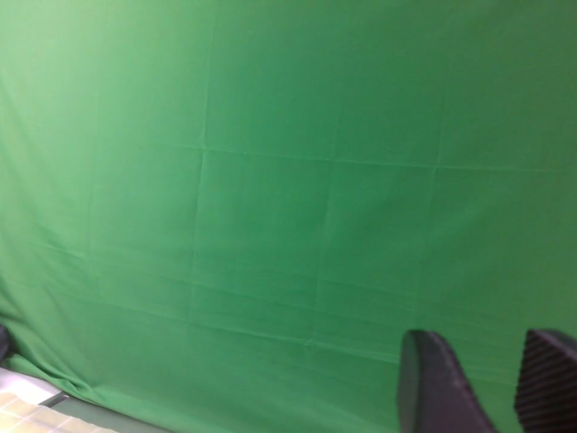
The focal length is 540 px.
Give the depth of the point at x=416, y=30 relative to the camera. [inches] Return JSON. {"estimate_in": 28.6}
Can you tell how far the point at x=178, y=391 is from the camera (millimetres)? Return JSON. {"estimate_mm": 836}
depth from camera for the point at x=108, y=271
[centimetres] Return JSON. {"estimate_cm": 88.8}
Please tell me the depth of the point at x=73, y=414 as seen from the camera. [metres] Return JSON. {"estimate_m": 0.816}
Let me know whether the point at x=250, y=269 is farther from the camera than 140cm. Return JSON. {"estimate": false}
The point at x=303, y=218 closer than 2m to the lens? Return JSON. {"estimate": true}
